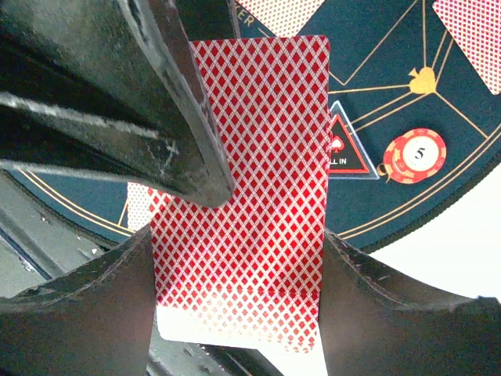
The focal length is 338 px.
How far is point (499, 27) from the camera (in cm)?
26.0
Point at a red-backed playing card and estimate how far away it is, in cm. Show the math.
Location: (255, 157)
Opposite edges: (230, 345), (249, 38)
Span in the image = sqrt((249 - 230)**2 + (345 - 38)**2) = 308 px
True span ~ 11.1 cm
Depth = focal length * true span / span in the image = 338 * 11.1 / 308 = 12.2 cm
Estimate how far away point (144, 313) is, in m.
0.114
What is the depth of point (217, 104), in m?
0.112
